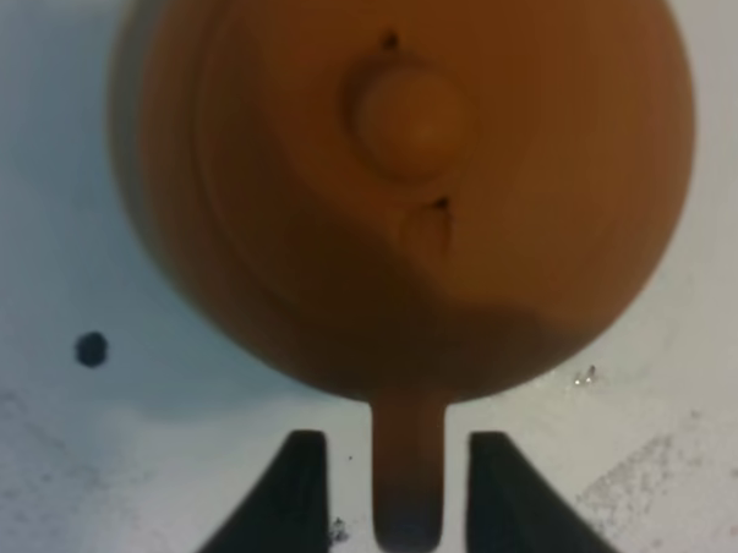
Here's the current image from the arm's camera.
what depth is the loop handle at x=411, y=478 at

About 106 mm.

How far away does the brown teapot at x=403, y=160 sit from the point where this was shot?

Roughly 88 mm from the viewpoint.

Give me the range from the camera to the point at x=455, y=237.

Looks like 94 mm.

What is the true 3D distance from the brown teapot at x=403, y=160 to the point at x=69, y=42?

About 101 mm.

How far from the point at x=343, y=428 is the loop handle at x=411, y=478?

Roughly 65 mm in a straight line.

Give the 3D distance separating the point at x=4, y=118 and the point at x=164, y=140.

Just about 79 mm.

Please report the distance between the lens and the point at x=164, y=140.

Maybe 98 mm.

